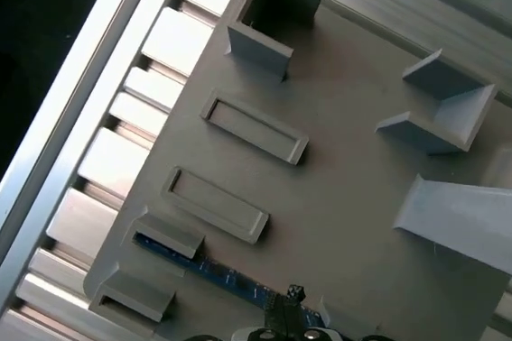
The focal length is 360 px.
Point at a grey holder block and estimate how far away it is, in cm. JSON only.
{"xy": [225, 111], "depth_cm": 19.1}
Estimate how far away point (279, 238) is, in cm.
20.1
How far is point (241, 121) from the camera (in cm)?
19.1
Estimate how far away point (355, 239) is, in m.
0.202
